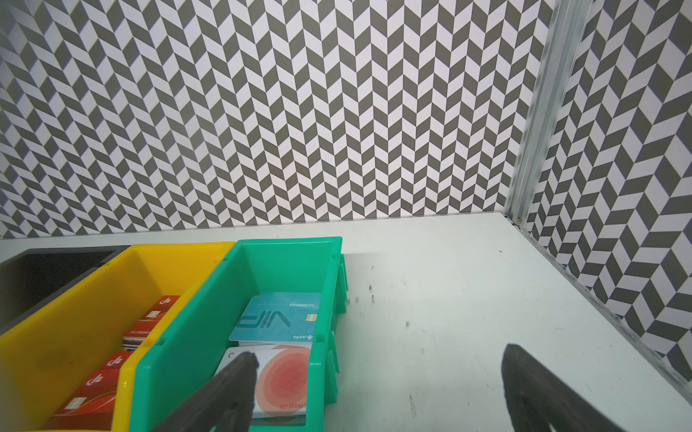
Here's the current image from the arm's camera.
Point column 457, row 26 vs point column 621, row 91, which is nearer the lens? Reply in plain English.
Pretty sure it's point column 621, row 91.
Is point column 556, row 221 nearer than 18 cm to the camera or not? Yes or no?
No
Tell me how far into the scene point column 614, row 35 sits, measured from the camera. Use centimetres. Reply in plain English.
I'd say 31.8 cm.
what's the gap in depth from point column 146, row 314 to point column 280, row 148
Use centimetres. Reply in plain English.
17.3 cm farther.
Depth reading at point column 381, row 42, in centimetres? Reply in plain English.
The depth is 38.0 cm.
